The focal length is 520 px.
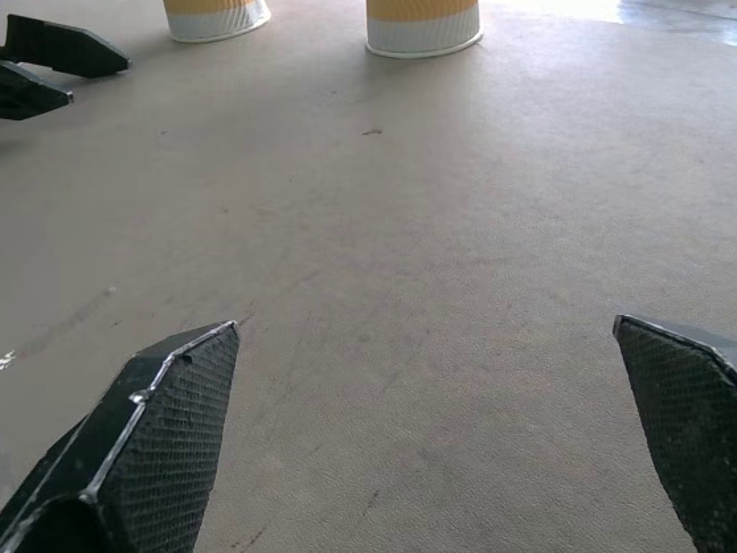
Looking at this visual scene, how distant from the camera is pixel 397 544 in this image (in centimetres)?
10.6

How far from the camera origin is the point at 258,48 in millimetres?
347

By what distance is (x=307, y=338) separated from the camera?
5.91 inches

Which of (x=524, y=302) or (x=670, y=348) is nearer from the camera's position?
(x=670, y=348)

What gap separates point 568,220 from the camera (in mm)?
173

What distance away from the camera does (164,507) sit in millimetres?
68

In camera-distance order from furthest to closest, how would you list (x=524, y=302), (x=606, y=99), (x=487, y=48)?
1. (x=487, y=48)
2. (x=606, y=99)
3. (x=524, y=302)

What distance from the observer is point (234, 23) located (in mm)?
361

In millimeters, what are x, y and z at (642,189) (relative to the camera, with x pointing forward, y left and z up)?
(179, -96, 30)

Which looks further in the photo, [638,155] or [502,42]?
[502,42]

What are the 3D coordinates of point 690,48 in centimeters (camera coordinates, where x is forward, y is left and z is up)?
(26.0, -16.4, 11.6)

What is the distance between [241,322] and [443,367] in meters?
0.063

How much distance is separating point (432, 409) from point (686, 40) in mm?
259

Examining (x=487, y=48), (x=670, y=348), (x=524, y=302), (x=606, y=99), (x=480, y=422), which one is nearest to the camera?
(x=670, y=348)

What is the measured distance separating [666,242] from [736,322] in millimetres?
33

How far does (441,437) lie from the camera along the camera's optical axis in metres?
0.122

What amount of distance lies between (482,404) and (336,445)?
3.7 cm

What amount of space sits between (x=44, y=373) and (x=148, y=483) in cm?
11.3

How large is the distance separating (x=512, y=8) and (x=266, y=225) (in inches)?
9.99

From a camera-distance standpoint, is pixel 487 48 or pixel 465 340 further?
pixel 487 48

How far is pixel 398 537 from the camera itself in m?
0.107

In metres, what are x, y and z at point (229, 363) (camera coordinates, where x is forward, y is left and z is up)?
(0.095, 0.025, -0.016)

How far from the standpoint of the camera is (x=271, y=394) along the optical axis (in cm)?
13.7
